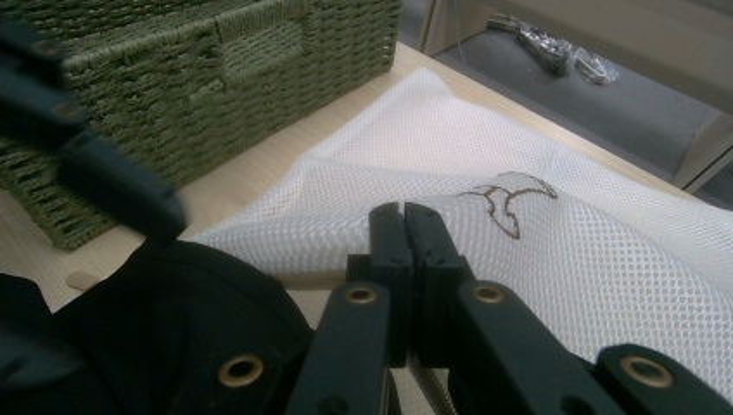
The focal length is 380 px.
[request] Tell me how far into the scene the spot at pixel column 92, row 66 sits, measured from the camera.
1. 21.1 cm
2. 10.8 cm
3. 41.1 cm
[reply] 1. 21.1 cm
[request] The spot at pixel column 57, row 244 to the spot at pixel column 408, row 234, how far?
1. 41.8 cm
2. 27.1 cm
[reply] 2. 27.1 cm
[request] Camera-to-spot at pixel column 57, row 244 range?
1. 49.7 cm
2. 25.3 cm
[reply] 2. 25.3 cm
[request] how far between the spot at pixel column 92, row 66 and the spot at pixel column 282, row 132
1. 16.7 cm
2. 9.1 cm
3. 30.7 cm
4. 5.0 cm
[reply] 1. 16.7 cm
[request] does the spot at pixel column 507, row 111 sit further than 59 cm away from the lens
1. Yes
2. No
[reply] 2. No
